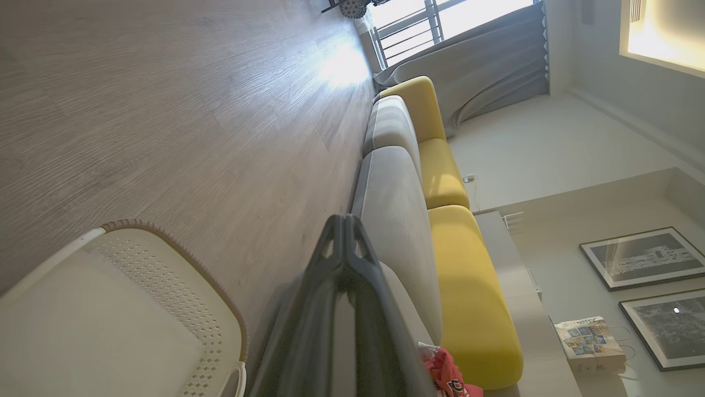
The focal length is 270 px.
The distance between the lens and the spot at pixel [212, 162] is 66 cm.
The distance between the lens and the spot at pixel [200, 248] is 57 cm.
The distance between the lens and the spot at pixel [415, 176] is 165 cm.
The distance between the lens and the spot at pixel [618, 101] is 295 cm.
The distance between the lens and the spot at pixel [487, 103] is 363 cm.
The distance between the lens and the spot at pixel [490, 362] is 113 cm.
